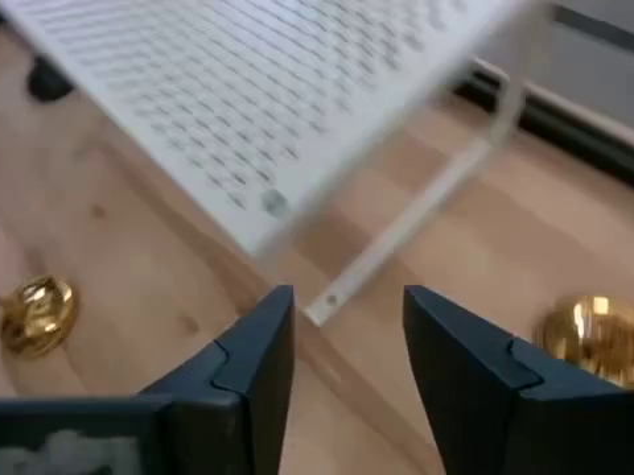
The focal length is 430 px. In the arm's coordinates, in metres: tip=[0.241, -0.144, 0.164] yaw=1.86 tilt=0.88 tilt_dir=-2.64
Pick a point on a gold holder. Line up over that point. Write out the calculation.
Gold holder: at (601, 335)
Spot straight below the gripper: (406, 401)
Gap right in the image ≈ 0.112 m
Gap up in the image ≈ 0.030 m
Image right, in the arm's axes = (cos(yaw), sin(yaw)) = (cos(1.86), sin(1.86)) = (-0.285, 0.958)
Image up, in the arm's axes = (-sin(yaw), cos(yaw)) = (-0.958, -0.285)
Move = gap right × image right + gap up × image up = 0.112 × (-0.285, 0.958) + 0.030 × (-0.958, -0.285) = (-0.061, 0.099) m
Goal = tip + move = (0.241, -0.144) + (-0.061, 0.099) = (0.180, -0.045) m
Distance to move = √((-0.061)² + 0.099²) = 0.116 m
Lined up to begin with (within 0.02 m)? 0.116 ≥ 0.02, so no
